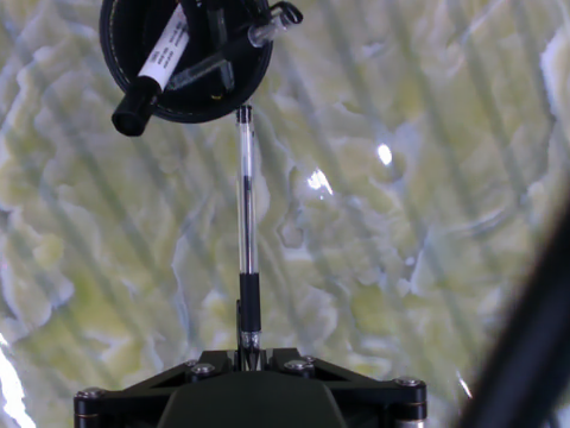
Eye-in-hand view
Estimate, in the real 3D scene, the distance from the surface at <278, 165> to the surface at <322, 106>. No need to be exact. About 2 in.
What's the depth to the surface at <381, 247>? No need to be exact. About 17 in.
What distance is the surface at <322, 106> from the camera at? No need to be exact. About 15 in.
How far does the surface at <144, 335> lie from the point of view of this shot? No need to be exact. About 17 in.
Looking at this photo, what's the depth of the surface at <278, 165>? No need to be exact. About 16 in.
